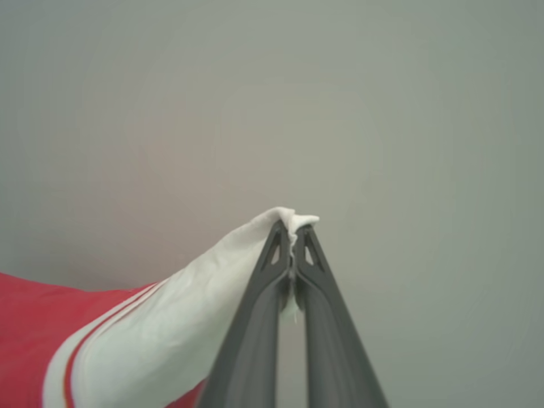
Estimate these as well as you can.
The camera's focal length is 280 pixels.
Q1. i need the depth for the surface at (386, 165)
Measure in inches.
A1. 10.6in

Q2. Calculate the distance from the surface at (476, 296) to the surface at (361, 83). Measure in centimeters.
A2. 25.7cm

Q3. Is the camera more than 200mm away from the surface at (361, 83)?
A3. yes

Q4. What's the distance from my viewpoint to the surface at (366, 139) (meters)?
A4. 0.274m

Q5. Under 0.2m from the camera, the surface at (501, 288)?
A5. no

